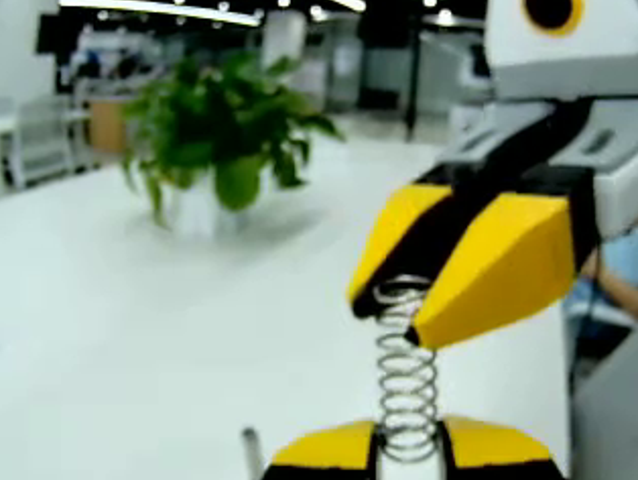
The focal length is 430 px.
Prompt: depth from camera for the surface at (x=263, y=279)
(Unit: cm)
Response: 57.8cm.

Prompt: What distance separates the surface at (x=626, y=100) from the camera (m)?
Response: 0.127m.

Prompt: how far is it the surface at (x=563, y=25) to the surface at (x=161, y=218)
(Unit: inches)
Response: 27.1in.

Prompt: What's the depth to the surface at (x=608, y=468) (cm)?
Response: 24.3cm.

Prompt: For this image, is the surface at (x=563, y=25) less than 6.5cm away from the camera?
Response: No.

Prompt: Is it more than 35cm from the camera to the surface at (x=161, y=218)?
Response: Yes.

